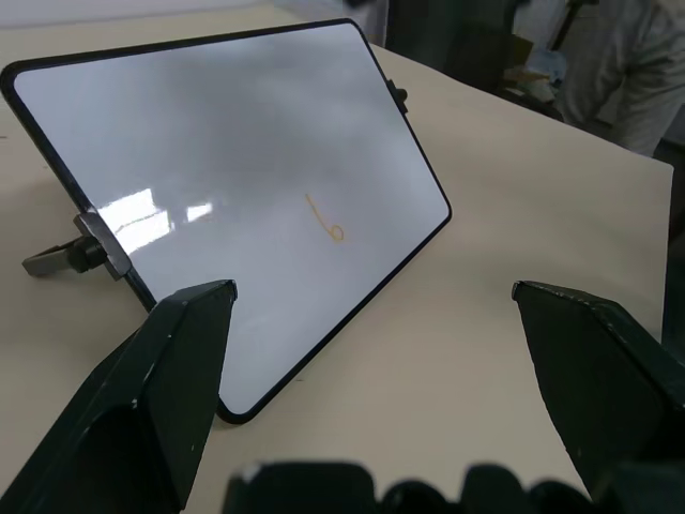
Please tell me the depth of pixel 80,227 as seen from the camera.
19 centimeters or so.
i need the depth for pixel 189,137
That's 23 centimeters.
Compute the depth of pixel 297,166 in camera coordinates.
Roughly 28 centimeters.
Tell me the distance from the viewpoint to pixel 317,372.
Depth: 25 centimeters.
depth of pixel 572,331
Pixel 572,331 sits about 8 centimeters away.
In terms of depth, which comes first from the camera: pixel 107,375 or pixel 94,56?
Pixel 107,375, by the look of it.
